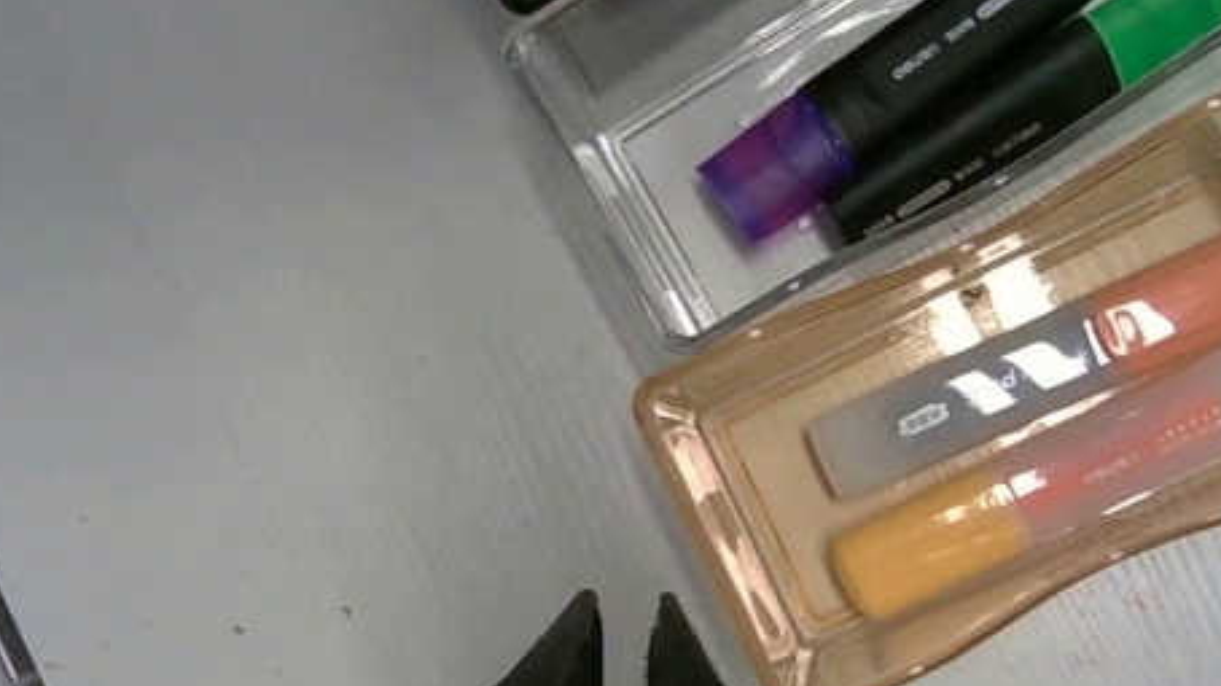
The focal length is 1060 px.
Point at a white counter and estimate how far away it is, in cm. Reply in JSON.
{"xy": [213, 243], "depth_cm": 30.7}
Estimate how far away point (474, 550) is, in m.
0.297
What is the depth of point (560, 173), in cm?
28.9
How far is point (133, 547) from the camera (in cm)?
31.4
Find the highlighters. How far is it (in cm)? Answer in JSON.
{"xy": [966, 22], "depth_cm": 25.5}
